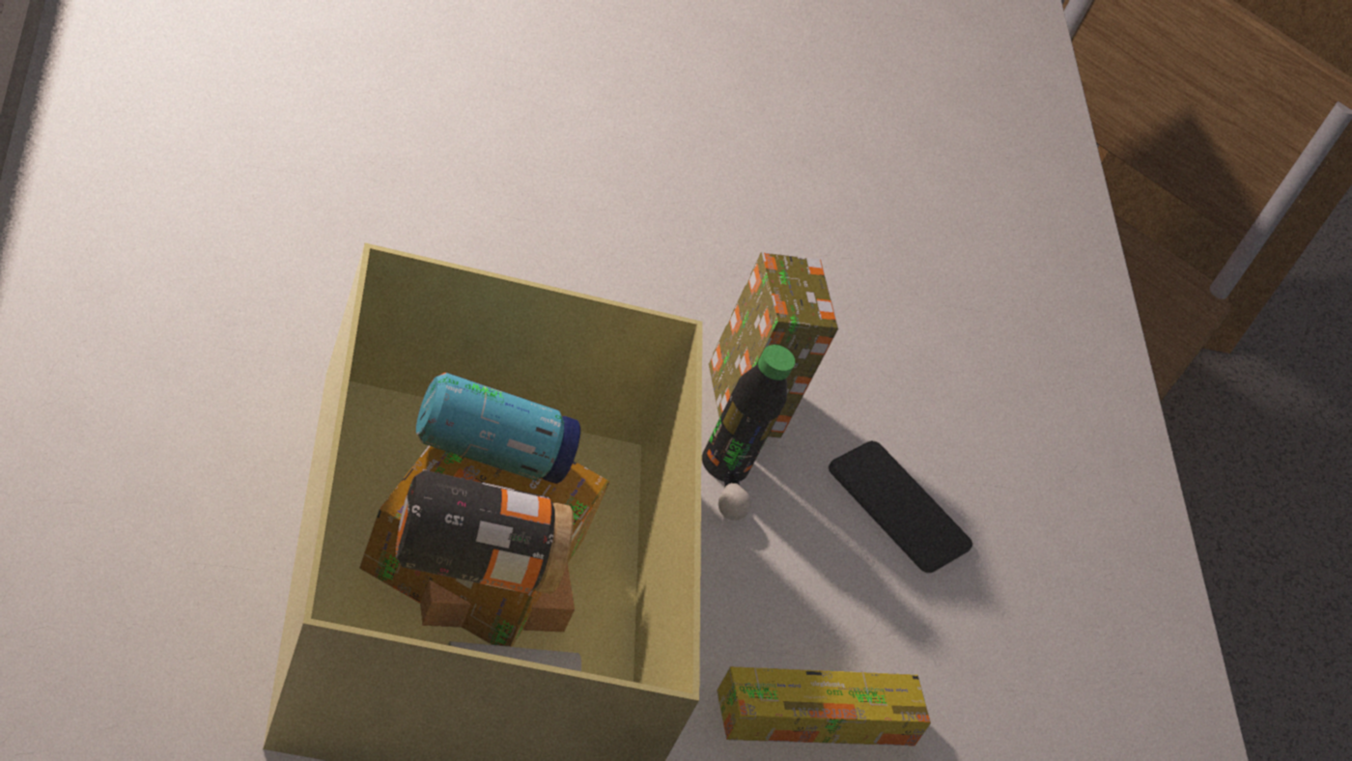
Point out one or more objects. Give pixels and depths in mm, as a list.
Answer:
- bulb (734, 498): 1999 mm
- box (777, 318): 1982 mm

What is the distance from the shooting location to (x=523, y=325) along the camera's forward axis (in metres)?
1.931

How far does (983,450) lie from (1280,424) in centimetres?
172.7

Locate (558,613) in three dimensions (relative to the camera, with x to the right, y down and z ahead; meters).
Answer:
(-0.098, 0.195, 1.849)

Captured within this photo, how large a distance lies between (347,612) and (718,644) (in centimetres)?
32.5

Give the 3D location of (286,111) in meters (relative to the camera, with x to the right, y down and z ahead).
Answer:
(-0.387, -0.267, 2.199)

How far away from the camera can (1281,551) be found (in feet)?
11.621

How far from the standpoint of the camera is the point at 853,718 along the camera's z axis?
1.861 m

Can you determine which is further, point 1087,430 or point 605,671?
point 1087,430

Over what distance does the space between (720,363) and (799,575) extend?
231 mm

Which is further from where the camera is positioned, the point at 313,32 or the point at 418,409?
the point at 313,32

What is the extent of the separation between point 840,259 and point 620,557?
0.510 m

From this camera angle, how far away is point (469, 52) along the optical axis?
234.7 cm

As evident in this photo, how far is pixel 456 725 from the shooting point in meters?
1.685

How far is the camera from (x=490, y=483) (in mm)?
1847

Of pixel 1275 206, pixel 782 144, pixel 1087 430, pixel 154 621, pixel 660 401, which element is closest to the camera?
pixel 154 621

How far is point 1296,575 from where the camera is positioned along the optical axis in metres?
3.516

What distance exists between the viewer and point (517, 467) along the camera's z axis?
182.9 cm
